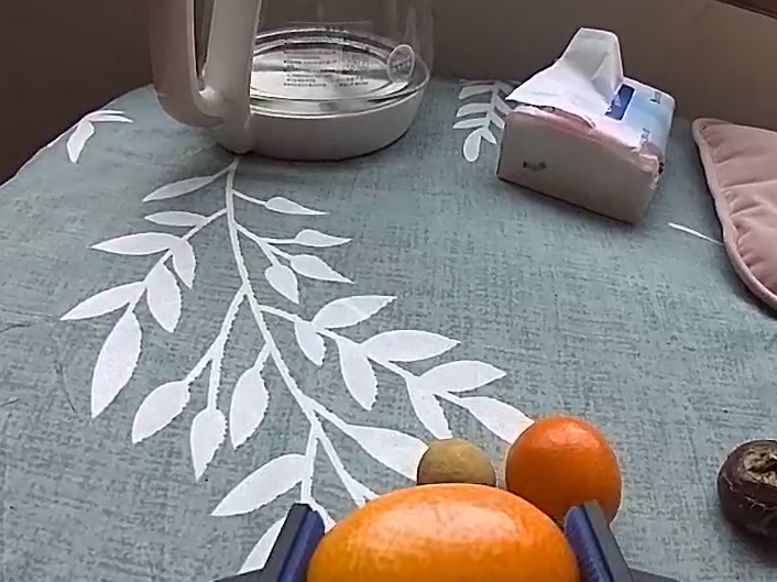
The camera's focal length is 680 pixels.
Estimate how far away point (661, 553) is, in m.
0.218
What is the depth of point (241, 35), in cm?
33.8
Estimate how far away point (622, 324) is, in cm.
30.2
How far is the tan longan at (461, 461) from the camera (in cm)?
21.4
